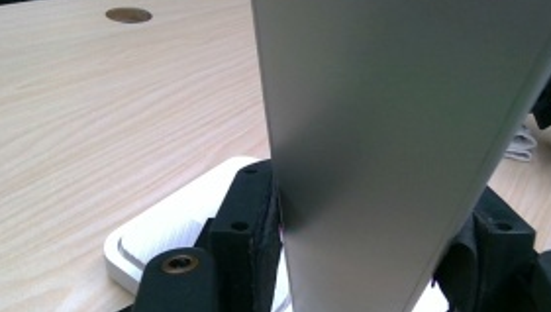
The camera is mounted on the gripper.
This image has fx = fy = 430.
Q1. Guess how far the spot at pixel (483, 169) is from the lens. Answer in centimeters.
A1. 5.8 cm

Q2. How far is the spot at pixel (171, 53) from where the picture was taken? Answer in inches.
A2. 17.5 in

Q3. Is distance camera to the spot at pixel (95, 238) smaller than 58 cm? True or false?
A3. true

